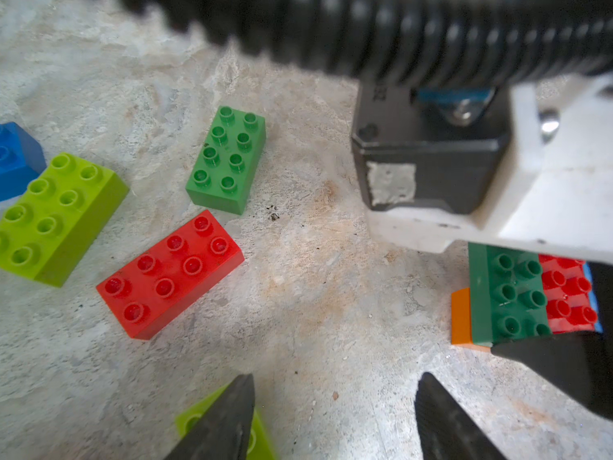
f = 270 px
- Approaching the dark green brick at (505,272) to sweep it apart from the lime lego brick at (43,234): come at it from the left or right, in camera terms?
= left
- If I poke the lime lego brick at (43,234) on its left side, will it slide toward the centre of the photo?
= yes
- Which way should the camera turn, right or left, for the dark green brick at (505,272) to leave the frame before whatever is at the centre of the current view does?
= left
